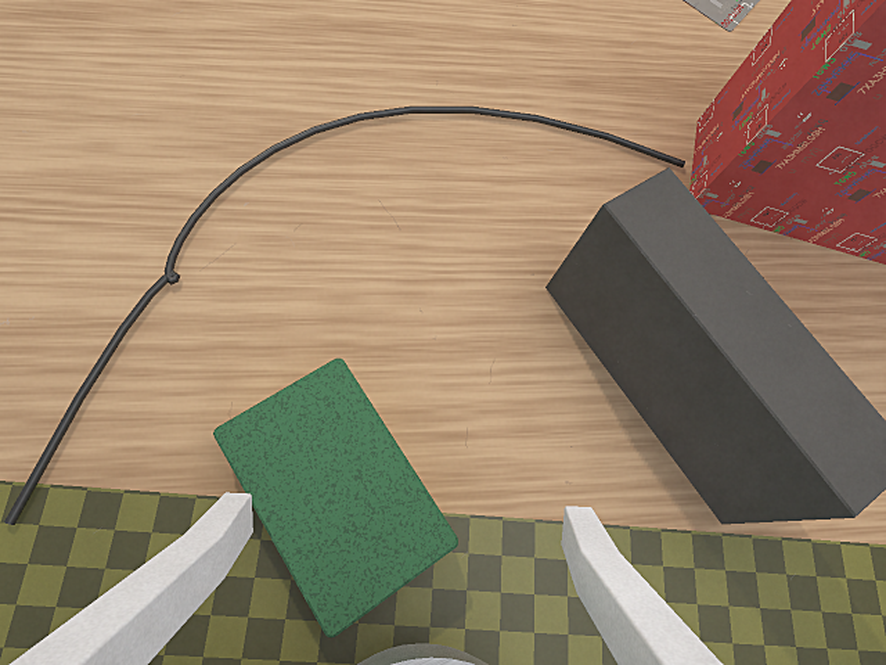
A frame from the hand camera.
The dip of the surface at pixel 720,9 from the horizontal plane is 0 degrees.
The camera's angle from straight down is 21 degrees.
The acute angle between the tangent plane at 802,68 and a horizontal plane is 90 degrees.
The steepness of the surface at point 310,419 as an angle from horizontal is 0 degrees.
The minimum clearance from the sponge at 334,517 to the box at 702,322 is 0.114 metres.
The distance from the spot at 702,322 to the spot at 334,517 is 0.165 metres.
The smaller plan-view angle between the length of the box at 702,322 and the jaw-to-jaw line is 54 degrees.
